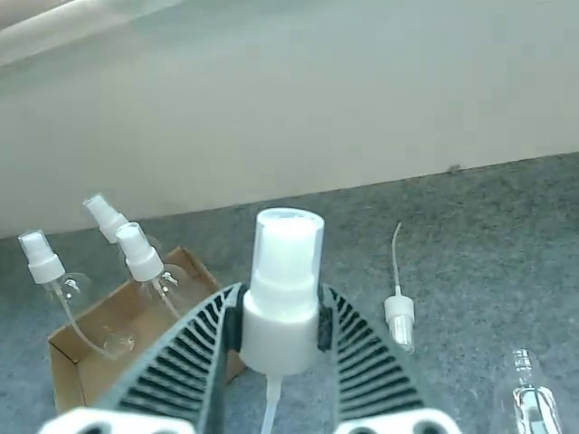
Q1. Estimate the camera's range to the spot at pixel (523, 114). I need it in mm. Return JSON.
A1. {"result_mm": 392}

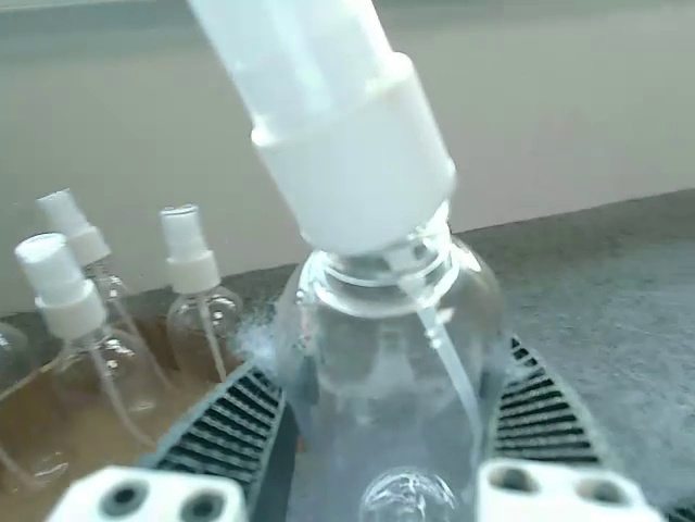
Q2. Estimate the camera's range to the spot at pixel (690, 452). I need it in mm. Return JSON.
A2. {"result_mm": 253}

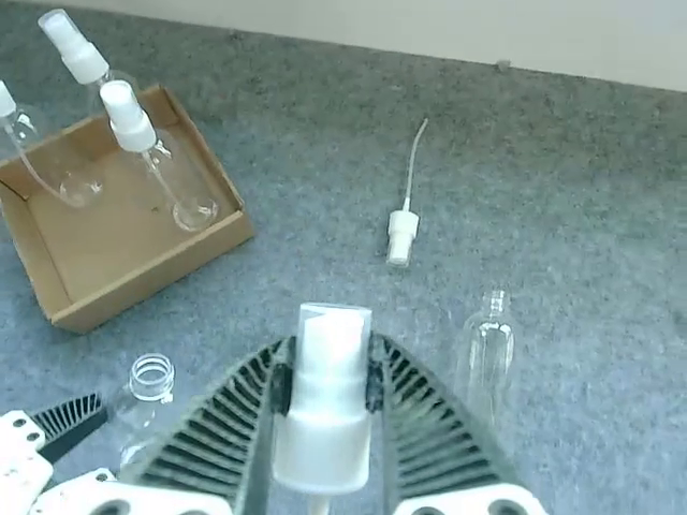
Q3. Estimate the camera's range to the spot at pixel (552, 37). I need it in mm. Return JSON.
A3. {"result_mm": 410}

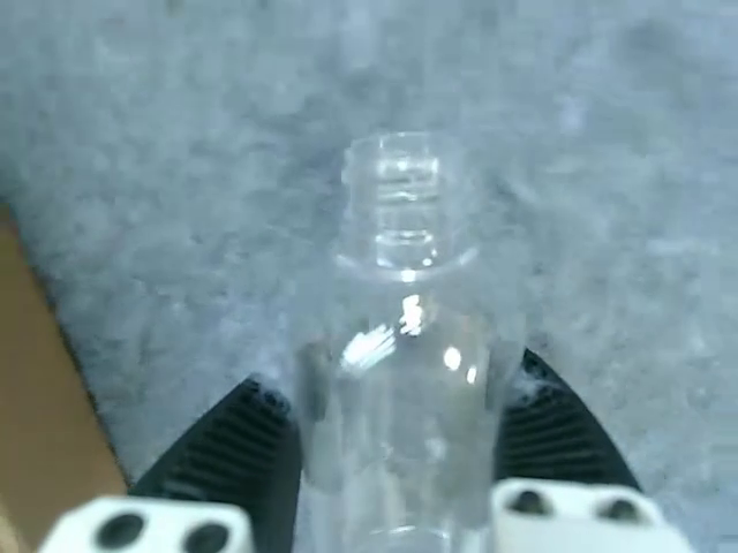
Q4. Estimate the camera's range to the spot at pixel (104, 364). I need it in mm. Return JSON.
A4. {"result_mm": 147}

